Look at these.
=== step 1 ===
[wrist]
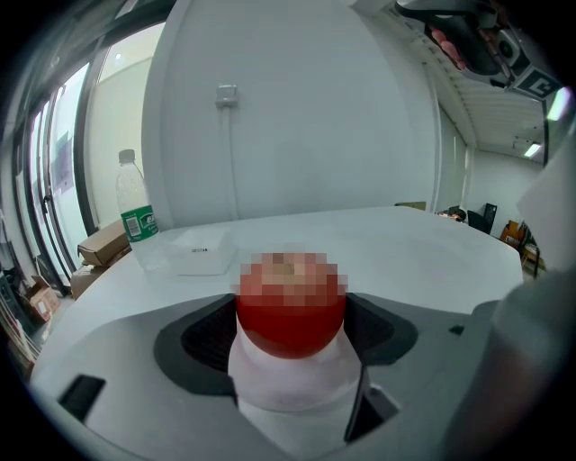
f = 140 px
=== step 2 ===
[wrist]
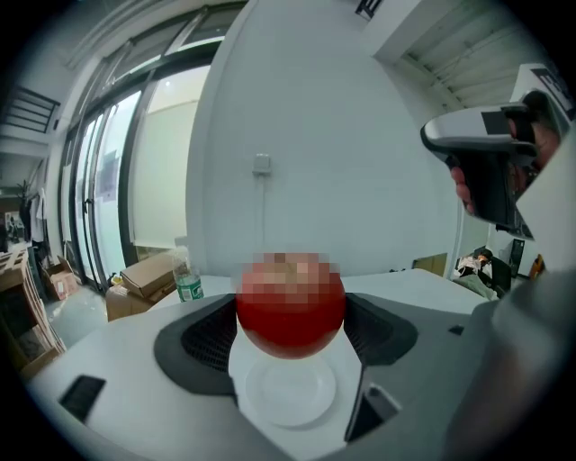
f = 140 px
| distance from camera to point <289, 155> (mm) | 596 |
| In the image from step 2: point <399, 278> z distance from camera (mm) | 516 |
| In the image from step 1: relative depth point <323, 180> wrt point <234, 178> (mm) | 106 |
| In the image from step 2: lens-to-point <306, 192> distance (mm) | 631 |
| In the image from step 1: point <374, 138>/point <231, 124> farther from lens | point <374, 138> |
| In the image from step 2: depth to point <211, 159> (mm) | 553 |
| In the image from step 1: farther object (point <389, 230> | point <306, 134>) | point <306, 134> |
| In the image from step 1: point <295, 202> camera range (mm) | 617 |
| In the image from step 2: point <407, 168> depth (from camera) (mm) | 673 |
